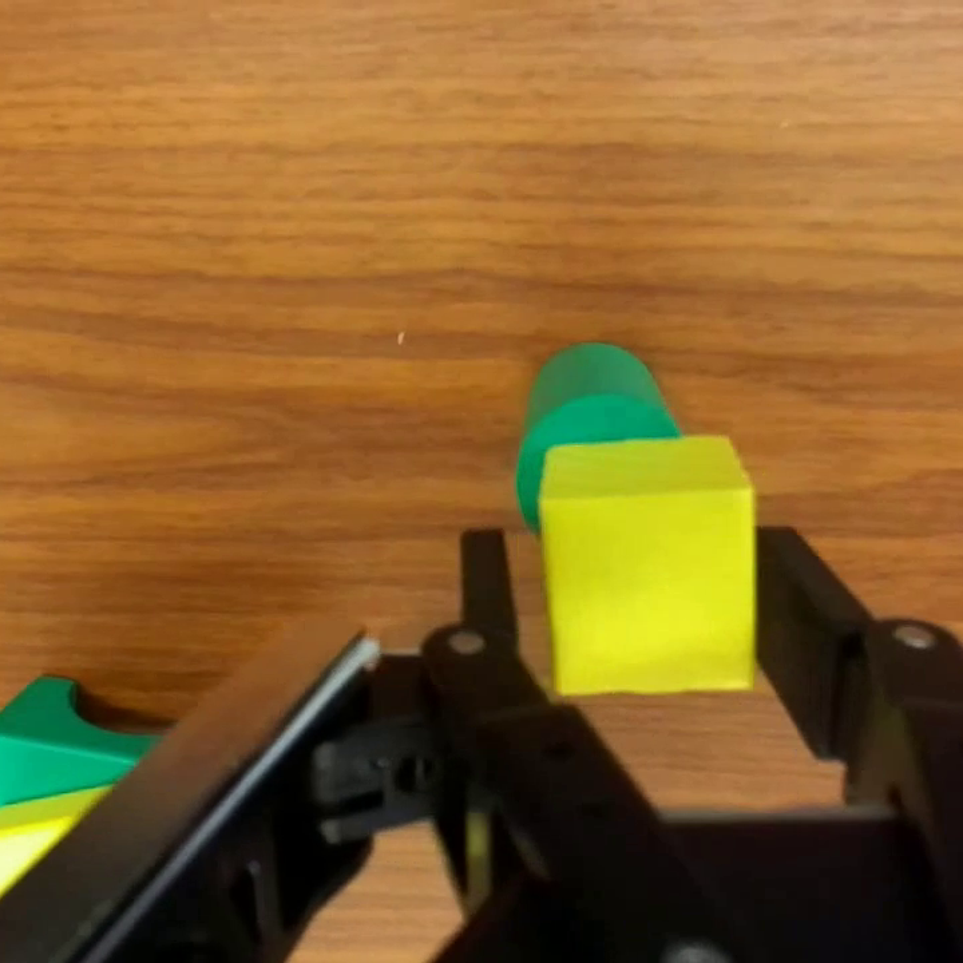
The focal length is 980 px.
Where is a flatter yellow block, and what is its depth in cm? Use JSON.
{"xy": [645, 499], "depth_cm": 14.0}
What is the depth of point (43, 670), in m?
0.255
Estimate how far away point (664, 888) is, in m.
0.076
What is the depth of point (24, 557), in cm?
24.7
